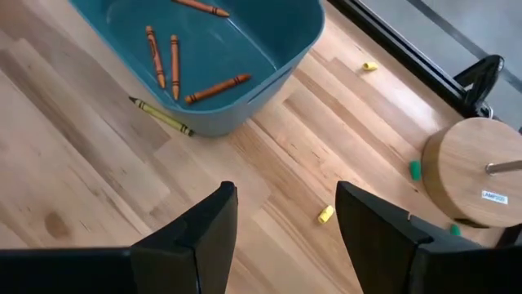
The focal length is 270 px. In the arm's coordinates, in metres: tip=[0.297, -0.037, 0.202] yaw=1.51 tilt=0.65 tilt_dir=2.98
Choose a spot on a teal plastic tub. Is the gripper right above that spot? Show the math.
Teal plastic tub: at (245, 49)
Spot straight below the gripper: (259, 214)
Offset right in the image ≈ -0.023 m
Offset up in the image ≈ 0.224 m
Image right, in the arm's axes = (cos(yaw), sin(yaw)) = (cos(1.51), sin(1.51)) = (0.061, 0.998)
Image up, in the arm's axes = (-sin(yaw), cos(yaw)) = (-0.998, 0.061)
Move = offset right × image right + offset up × image up = -0.023 × (0.061, 0.998) + 0.224 × (-0.998, 0.061) = (-0.225, -0.009) m
Goal = tip + move = (0.297, -0.037) + (-0.225, -0.009) = (0.072, -0.046) m
Length of the move = √((-0.225)² + (-0.009)²) = 0.225 m
Lined up (within 0.02 m)? 0.225 ≥ 0.02, so no
